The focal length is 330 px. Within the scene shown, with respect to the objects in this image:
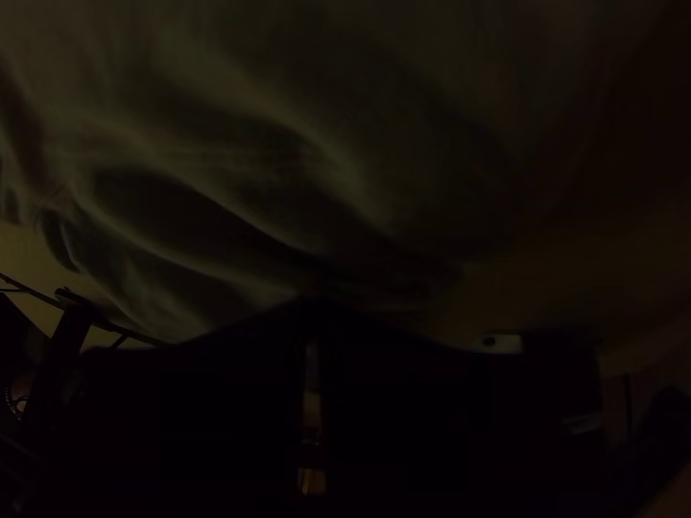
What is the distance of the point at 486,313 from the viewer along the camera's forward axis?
147mm

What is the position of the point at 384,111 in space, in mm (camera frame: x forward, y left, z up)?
(60, -8, 29)

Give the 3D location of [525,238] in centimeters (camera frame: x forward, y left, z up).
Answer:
(10.6, -6.5, 0.6)

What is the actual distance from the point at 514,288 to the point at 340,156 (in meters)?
0.10

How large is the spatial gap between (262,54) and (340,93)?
0.02 metres

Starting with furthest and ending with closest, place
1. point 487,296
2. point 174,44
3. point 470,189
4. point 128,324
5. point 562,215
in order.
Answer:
point 128,324
point 487,296
point 562,215
point 470,189
point 174,44

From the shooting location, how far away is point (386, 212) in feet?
0.26

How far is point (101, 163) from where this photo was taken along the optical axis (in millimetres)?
75

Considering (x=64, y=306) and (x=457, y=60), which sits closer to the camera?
(x=457, y=60)

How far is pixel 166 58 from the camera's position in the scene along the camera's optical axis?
52mm

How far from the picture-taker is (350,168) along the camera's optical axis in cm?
7.0

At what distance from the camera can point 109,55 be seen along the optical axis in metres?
0.06

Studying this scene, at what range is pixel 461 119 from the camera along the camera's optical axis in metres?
0.07

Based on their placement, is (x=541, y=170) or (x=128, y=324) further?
(x=128, y=324)

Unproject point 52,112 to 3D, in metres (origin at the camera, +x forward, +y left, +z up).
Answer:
(0.062, 0.088, 0.041)

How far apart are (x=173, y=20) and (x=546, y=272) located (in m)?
0.16

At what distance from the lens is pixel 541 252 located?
4.39 inches

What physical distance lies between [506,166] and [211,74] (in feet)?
0.25

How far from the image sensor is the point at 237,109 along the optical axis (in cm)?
6.3

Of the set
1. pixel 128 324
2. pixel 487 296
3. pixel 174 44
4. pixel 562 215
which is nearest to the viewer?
pixel 174 44

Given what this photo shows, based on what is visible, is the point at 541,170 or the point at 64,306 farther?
the point at 64,306

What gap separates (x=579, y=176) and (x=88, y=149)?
15.0 cm
